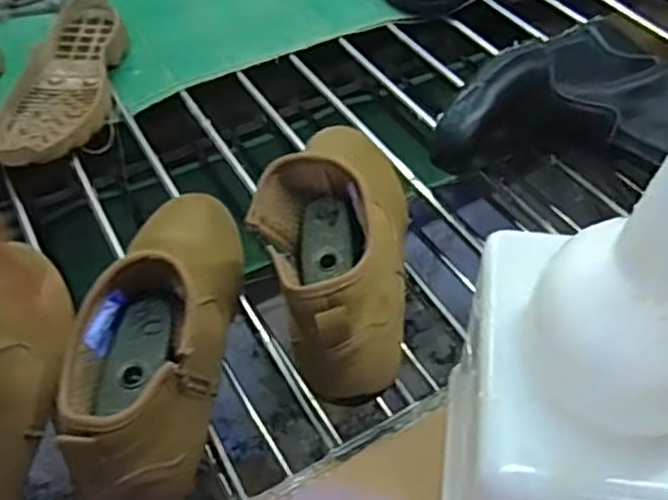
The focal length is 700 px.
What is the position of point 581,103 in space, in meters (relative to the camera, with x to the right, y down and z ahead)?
(0.239, -0.141, 0.666)

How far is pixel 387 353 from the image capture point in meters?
0.514

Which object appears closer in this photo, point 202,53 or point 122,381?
point 122,381

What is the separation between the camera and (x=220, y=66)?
85.4cm

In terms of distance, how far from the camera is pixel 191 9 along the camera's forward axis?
94.2 centimetres

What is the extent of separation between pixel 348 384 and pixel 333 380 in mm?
13

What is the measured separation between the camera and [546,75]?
2.157 feet

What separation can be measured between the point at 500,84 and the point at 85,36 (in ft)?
1.710

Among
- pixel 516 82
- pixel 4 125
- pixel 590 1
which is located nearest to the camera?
pixel 516 82

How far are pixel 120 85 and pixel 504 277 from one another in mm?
620

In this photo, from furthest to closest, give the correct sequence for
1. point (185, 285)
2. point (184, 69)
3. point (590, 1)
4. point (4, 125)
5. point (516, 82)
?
point (590, 1) > point (184, 69) > point (4, 125) > point (516, 82) > point (185, 285)

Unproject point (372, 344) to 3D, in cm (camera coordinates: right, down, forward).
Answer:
(2.7, 6.7, 49.3)

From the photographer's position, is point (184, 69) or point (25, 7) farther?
point (25, 7)

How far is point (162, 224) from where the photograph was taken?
1.883 ft

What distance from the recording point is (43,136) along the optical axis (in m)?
0.768

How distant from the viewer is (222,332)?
53.4 cm

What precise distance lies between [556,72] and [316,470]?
0.440 m

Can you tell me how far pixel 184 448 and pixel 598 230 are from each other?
0.296m

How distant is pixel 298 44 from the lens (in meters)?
0.856

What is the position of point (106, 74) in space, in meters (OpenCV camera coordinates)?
(-0.261, -0.202, 0.825)

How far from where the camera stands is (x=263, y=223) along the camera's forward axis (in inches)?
18.84

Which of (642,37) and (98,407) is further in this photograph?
(642,37)

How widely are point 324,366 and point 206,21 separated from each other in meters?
0.604
